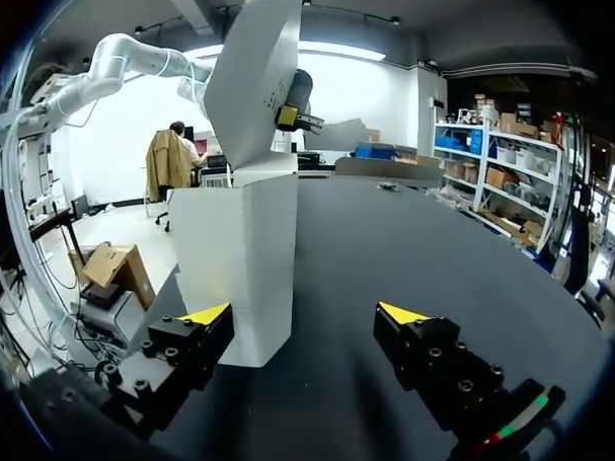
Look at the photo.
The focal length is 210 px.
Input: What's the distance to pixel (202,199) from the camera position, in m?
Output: Looks like 0.08 meters.
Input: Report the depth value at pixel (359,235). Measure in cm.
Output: Depth: 37 centimeters.
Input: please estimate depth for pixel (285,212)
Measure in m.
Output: 0.12 meters, roughly.
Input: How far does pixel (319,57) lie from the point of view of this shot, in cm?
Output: Around 259 centimeters.
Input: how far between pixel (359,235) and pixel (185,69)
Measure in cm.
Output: Straight line: 77 centimeters.
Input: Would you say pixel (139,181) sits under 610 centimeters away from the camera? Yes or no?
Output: Yes
